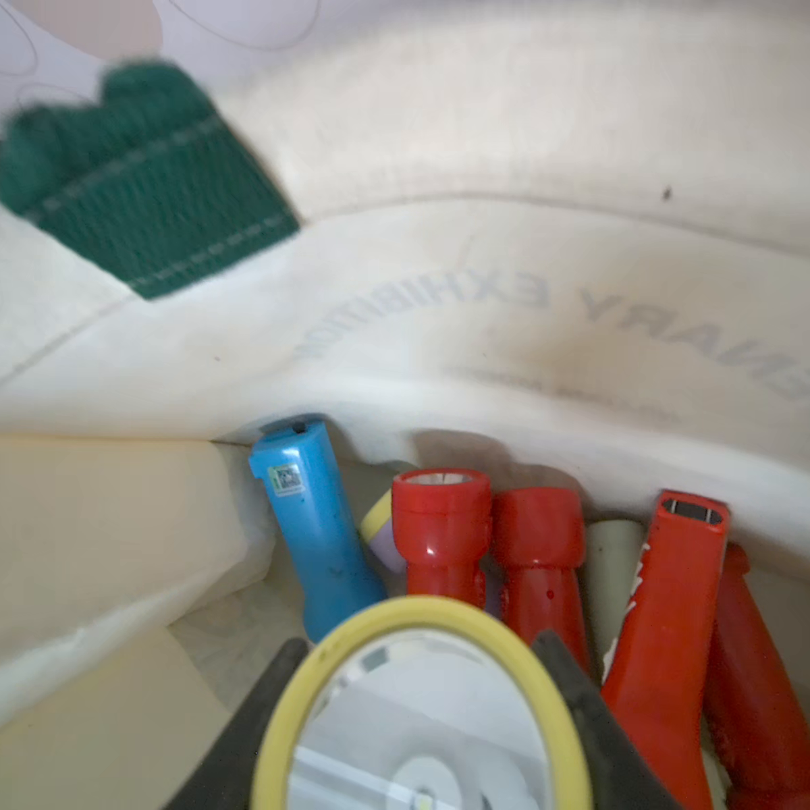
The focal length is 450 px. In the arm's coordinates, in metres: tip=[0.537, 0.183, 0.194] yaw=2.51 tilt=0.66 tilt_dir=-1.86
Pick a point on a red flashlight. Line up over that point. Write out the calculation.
Red flashlight: pixel (438, 499)
Spot straight below the gripper: (487, 563)
Offset right in the picture ≈ -0.017 m
Offset up in the picture ≈ 0.027 m
Picture right, in the arm's axes = (cos(yaw), sin(yaw)) = (cos(2.51), sin(2.51)) = (-0.807, 0.590)
Picture up, in the arm's axes = (-sin(yaw), cos(yaw)) = (-0.590, -0.807)
Move = offset right · picture right + offset up · picture up = -0.017 · (-0.807, 0.590) + 0.027 · (-0.590, -0.807) = (-0.002, -0.032) m
Goal = tip + move = (0.537, 0.183) + (-0.002, -0.032) = (0.535, 0.151) m
Length of the move = √((-0.002)² + (-0.032)²) = 0.032 m
Already lined up (within 0.02 m)? 0.032 ≥ 0.02, so no
